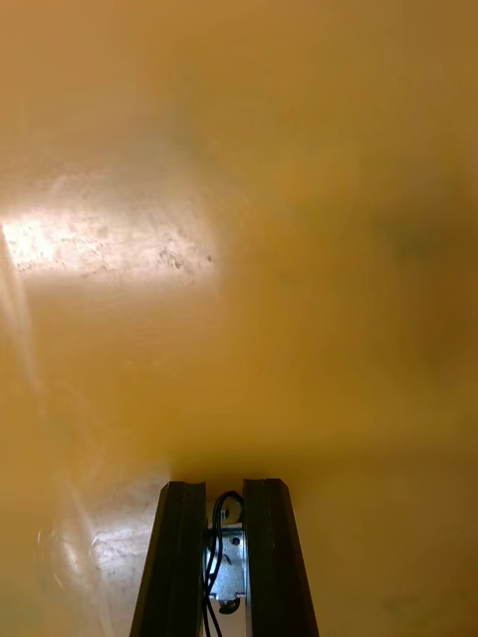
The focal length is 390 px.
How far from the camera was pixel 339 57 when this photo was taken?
0.085 meters

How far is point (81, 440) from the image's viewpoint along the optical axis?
0.103 meters

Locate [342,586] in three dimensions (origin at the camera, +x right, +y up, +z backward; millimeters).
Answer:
(31, -78, -108)

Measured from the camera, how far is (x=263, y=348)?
97mm

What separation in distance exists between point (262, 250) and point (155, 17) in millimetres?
56

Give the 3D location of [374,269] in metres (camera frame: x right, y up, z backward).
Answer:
(0.035, 0.009, -0.093)

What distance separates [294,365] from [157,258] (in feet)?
0.139

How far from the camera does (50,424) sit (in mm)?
102

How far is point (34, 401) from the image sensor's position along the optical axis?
101 millimetres

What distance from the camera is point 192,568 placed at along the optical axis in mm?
76

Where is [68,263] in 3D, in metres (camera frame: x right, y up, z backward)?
(-0.039, 0.011, -0.095)

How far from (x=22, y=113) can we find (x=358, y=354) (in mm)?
98

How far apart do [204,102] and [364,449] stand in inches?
3.67

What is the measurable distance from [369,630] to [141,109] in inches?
5.94

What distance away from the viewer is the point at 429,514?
10.3cm

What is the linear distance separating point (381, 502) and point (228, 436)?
0.045 m

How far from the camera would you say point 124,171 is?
90 mm

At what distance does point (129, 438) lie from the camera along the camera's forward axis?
0.102 metres
